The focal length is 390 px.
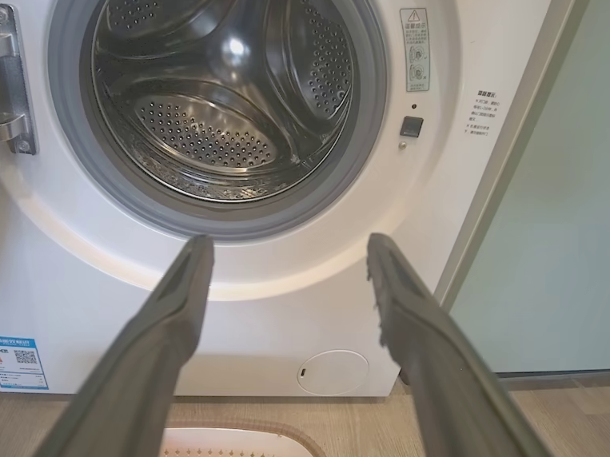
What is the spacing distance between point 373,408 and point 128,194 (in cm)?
53.1

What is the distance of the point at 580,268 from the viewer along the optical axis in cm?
57.1

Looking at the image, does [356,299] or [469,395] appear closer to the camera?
[469,395]

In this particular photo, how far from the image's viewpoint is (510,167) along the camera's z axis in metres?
0.462

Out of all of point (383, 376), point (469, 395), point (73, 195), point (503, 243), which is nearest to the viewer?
point (469, 395)

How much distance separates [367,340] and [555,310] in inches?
11.89

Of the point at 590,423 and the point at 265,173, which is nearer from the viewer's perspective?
the point at 265,173

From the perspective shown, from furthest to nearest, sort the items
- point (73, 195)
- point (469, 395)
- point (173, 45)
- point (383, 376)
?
point (383, 376)
point (73, 195)
point (173, 45)
point (469, 395)

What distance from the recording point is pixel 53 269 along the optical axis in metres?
0.462

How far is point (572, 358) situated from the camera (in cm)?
70.1

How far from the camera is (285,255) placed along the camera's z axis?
0.509m

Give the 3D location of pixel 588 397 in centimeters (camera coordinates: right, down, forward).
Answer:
(56.0, 33.5, 78.7)

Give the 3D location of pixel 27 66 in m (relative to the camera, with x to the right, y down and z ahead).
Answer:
(-0.261, -0.152, 0.352)

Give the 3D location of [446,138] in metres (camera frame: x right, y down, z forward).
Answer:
(0.152, -0.097, 0.419)

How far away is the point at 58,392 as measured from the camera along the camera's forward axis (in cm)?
58.6

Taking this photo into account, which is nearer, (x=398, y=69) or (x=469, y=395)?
(x=469, y=395)

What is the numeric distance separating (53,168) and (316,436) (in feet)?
1.734

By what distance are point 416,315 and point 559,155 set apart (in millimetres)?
482

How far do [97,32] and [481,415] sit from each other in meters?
0.410

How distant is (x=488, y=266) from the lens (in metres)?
0.542

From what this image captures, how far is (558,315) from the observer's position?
62.6 centimetres

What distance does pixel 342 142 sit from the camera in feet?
1.421
